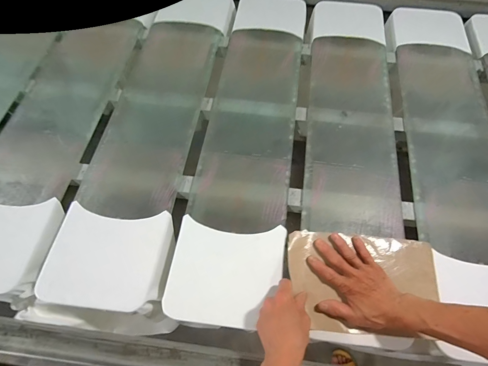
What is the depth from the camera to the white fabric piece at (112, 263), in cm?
50.4
